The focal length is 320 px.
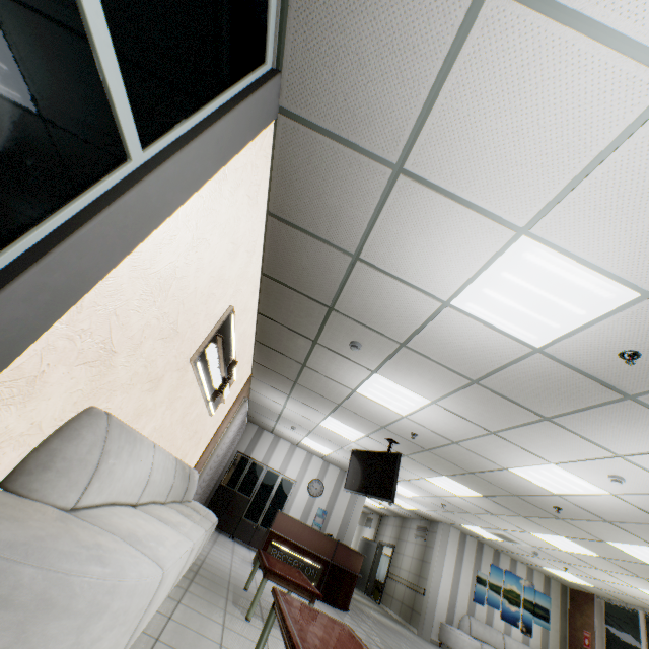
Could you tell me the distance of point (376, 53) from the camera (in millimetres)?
1869

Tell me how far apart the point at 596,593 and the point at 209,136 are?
16.3 meters

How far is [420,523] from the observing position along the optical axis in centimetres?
1309

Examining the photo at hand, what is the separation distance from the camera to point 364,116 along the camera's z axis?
7.08ft

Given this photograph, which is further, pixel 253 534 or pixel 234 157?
pixel 253 534

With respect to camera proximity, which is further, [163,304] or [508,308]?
[508,308]

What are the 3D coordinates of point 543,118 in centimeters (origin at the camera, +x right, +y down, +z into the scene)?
(121, -114, 179)

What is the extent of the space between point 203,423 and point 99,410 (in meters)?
3.53

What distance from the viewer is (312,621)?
97.2 inches

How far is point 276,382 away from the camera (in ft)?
23.5

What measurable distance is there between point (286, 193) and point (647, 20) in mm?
2316

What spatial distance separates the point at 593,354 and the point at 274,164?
10.8 ft

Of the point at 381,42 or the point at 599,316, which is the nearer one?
the point at 381,42

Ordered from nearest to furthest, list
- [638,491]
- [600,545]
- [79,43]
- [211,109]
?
[79,43] → [211,109] → [638,491] → [600,545]

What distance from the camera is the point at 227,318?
356cm

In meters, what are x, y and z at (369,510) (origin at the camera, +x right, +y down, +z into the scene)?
(2.40, 9.89, 17.25)

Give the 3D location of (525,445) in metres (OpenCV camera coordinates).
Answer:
(2.96, 1.78, 4.78)

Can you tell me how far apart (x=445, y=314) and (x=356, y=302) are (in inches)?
38.9

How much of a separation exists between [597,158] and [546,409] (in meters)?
3.02

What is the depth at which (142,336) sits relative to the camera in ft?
7.09

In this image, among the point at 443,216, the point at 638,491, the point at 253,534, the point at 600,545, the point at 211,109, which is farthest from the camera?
the point at 253,534

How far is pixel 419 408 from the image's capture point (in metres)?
5.27

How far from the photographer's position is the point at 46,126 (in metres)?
1.09
